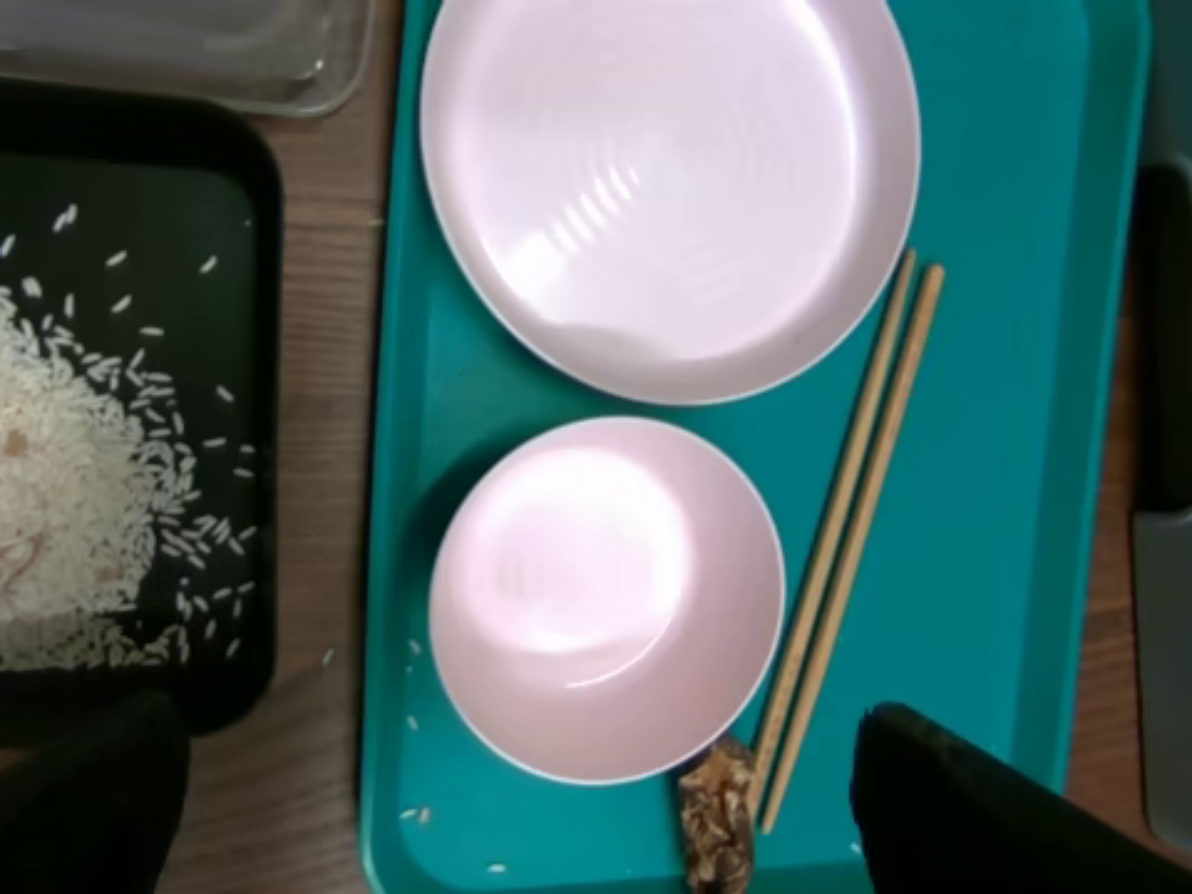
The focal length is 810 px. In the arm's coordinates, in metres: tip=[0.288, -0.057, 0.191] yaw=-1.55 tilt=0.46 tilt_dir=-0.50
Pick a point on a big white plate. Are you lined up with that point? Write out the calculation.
Big white plate: pixel (674, 137)
Spot straight below the gripper: (390, 515)
Error right in the picture ~ 0.103 m
Error up in the picture ~ 0.137 m
Picture right, in the arm's axes = (cos(yaw), sin(yaw)) = (cos(-1.55), sin(-1.55)) = (0.021, -1.000)
Picture up, in the arm's axes = (-sin(yaw), cos(yaw)) = (1.000, 0.021)
Move = error right * picture right + error up * picture up = 0.103 * (0.021, -1.000) + 0.137 * (1.000, 0.021) = (0.139, -0.100) m
New position = tip + move = (0.288, -0.057) + (0.139, -0.100) = (0.427, -0.157) m
Length of the move = sqrt(0.139**2 + (-0.100)**2) = 0.171 m
Lined up (within 0.02 m)? 0.171 >= 0.02, so no
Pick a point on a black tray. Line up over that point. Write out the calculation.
Black tray: pixel (160, 162)
Spot straight below the gripper: (390, 515)
Error right in the picture ~ -0.073 m
Error up in the picture ~ 0.116 m
Picture right, in the arm's axes = (cos(yaw), sin(yaw)) = (cos(-1.55), sin(-1.55)) = (0.021, -1.000)
Picture up, in the arm's axes = (-sin(yaw), cos(yaw)) = (1.000, 0.021)
Move = error right * picture right + error up * picture up = -0.073 * (0.021, -1.000) + 0.116 * (1.000, 0.021) = (0.114, 0.075) m
New position = tip + move = (0.288, -0.057) + (0.114, 0.075) = (0.402, 0.018) m
Length of the move = sqrt(0.114**2 + 0.075**2) = 0.136 m
Lined up before the move (within 0.02 m)? 0.136 >= 0.02, so no
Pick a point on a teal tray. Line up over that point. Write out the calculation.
Teal tray: pixel (959, 629)
Spot straight below the gripper: (390, 515)
Error right in the picture ~ 0.244 m
Error up in the picture ~ -0.057 m
Picture right, in the arm's axes = (cos(yaw), sin(yaw)) = (cos(-1.55), sin(-1.55)) = (0.021, -1.000)
Picture up, in the arm's axes = (-sin(yaw), cos(yaw)) = (1.000, 0.021)
Move = error right * picture right + error up * picture up = 0.244 * (0.021, -1.000) + (-0.057) * (1.000, 0.021) = (-0.052, -0.245) m
New position = tip + move = (0.288, -0.057) + (-0.052, -0.245) = (0.236, -0.302) m
Length of the move = sqrt((-0.052)**2 + (-0.245)**2) = 0.250 m
Lined up before the move (within 0.02 m)? 0.250 >= 0.02, so no
